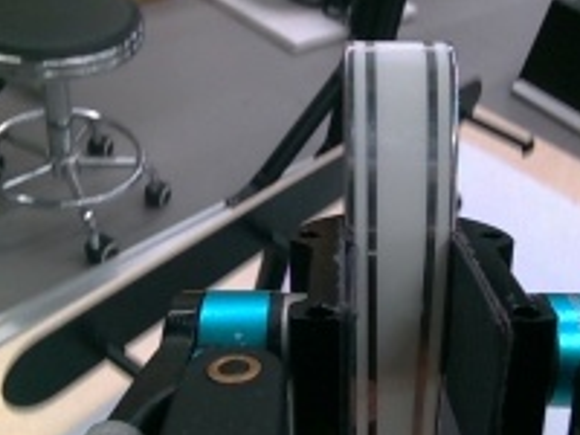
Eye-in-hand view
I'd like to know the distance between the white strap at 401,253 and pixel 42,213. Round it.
1.4 metres
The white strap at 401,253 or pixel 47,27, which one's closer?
the white strap at 401,253
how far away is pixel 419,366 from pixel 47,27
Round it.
1.1 metres
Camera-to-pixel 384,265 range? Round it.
0.1 metres
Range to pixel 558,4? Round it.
2.0 metres
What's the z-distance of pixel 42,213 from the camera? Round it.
1.4 metres
